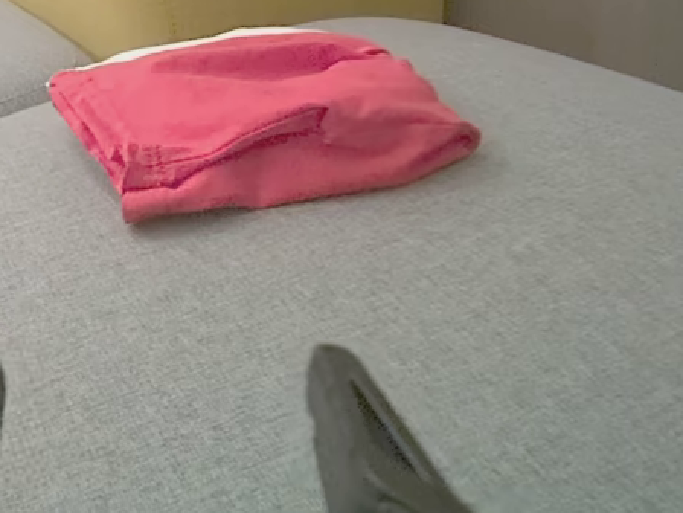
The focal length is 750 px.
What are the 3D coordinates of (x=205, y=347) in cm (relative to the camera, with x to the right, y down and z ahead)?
(-4.5, 3.0, 25.0)

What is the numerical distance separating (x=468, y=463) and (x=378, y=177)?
0.14 m

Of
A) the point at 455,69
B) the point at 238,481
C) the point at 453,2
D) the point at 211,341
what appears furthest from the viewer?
the point at 453,2

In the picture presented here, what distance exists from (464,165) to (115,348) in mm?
173

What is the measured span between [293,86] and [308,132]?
1.15 inches

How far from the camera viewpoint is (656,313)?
267 mm

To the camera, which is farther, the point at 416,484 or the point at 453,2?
the point at 453,2

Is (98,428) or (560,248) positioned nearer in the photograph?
(98,428)

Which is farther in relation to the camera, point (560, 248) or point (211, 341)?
point (560, 248)

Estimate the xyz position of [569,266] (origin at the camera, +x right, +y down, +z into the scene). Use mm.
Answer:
(75, 4, 286)

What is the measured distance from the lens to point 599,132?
0.37 m

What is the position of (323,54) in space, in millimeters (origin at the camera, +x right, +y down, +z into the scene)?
(-10, -98, 384)

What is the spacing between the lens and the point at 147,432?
219mm

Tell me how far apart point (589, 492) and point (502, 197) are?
0.14 m

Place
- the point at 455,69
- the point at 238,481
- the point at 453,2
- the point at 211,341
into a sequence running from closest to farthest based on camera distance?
the point at 238,481 → the point at 211,341 → the point at 455,69 → the point at 453,2

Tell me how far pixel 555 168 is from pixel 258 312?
0.482 feet

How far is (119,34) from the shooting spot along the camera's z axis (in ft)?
2.25

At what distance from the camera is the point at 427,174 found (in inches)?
13.24

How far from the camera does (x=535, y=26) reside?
0.74m

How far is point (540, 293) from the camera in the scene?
10.80 inches

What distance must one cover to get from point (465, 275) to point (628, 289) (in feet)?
0.17

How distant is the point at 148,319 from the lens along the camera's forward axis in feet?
0.85

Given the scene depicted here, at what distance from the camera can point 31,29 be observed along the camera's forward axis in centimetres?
74.9
